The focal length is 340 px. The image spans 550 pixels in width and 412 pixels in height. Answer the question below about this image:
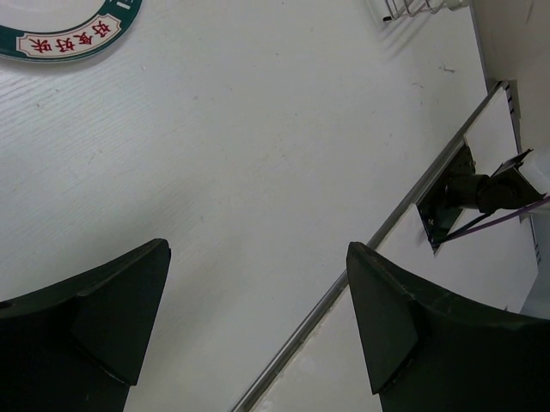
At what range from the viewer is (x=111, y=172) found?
29.4 centimetres

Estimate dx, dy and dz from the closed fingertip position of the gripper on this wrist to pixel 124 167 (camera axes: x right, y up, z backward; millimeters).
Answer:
(-124, 54, -151)

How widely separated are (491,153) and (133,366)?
81.5cm

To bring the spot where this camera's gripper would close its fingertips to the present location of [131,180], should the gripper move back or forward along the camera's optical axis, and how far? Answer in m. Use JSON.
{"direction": "forward", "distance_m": 0.155}

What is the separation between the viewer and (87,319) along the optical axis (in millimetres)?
86

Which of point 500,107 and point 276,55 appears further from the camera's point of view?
point 500,107

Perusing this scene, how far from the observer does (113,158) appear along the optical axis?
294mm

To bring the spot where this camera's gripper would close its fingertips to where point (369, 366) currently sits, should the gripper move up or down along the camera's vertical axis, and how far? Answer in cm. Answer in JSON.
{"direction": "down", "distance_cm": 3.9}

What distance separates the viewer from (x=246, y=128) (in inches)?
14.52

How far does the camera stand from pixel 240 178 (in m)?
0.371

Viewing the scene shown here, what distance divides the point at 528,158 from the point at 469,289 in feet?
1.140

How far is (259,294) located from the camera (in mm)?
402

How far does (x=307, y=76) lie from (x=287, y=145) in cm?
9.0

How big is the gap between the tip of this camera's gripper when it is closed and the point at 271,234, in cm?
25.3

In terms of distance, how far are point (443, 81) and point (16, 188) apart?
0.640 meters

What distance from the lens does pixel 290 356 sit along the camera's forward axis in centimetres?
44.0

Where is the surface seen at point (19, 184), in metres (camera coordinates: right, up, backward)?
(-0.192, 0.019, -0.257)

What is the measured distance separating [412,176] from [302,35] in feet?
0.981

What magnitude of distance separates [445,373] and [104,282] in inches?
3.43

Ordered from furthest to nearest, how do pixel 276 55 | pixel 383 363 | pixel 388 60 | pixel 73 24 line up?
pixel 388 60 > pixel 276 55 > pixel 73 24 > pixel 383 363

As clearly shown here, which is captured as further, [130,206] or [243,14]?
[243,14]

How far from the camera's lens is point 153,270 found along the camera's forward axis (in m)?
0.133

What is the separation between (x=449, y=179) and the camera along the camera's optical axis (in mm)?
611

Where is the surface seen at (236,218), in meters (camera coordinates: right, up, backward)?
(-0.035, -0.010, -0.372)

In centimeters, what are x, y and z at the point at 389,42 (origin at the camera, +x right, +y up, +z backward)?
(17.9, 24.7, -49.5)

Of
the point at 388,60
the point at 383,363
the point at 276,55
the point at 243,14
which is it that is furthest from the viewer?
the point at 388,60
